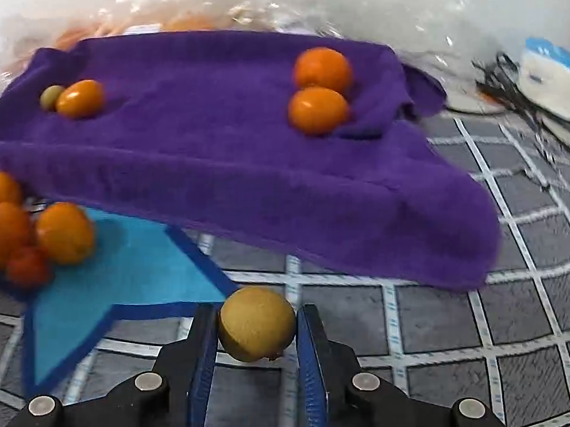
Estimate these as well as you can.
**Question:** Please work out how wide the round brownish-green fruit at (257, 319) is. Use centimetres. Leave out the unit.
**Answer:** 2.4

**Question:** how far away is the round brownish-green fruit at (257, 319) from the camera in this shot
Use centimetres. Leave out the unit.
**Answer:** 10.7

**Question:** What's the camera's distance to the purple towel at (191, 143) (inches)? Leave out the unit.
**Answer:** 8.7

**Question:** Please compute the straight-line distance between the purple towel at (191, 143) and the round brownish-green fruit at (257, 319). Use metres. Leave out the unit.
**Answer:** 0.147

